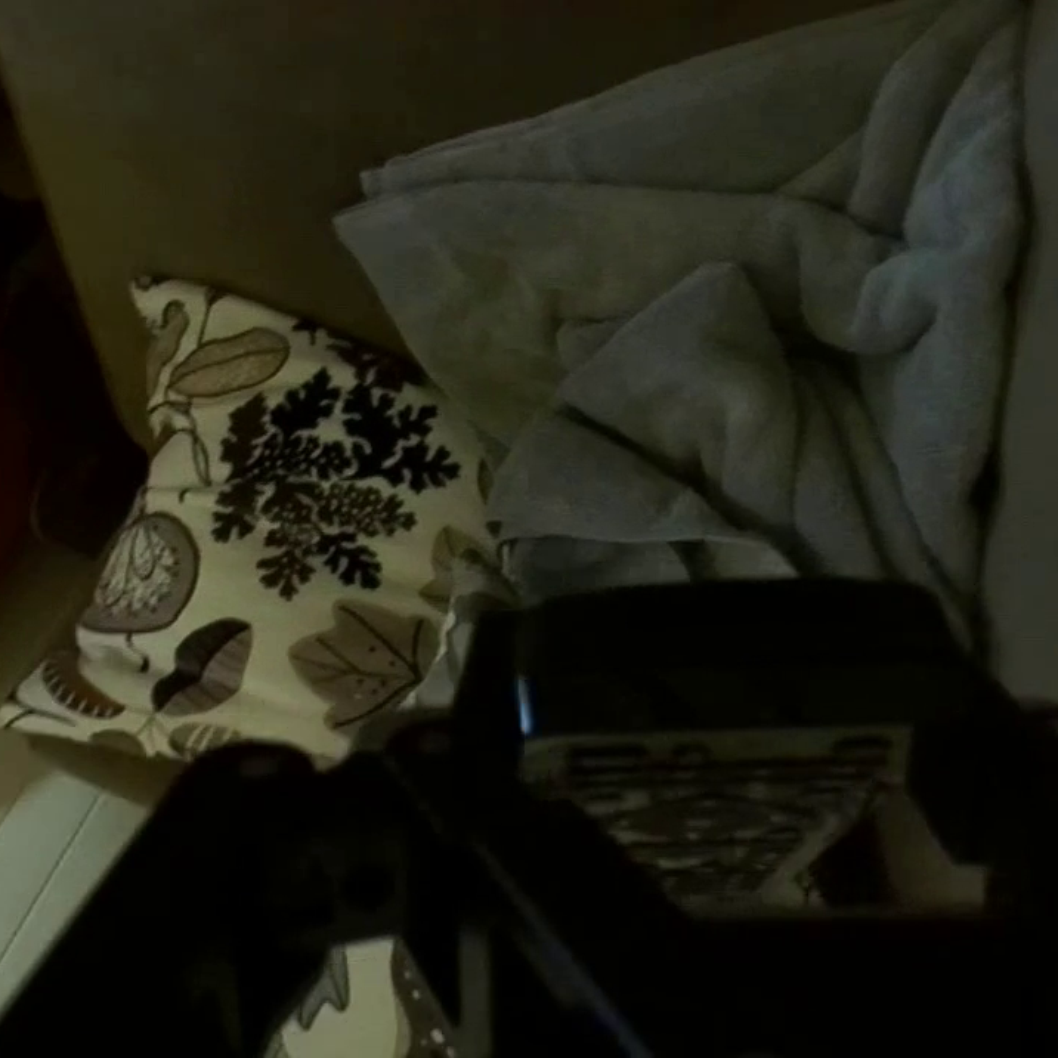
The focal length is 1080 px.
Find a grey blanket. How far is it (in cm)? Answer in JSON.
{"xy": [687, 265], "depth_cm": 58.5}
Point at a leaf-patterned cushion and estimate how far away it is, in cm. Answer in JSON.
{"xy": [260, 619], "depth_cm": 72.7}
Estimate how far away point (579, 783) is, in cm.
14.0
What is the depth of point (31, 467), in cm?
118.8
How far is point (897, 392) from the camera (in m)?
0.556
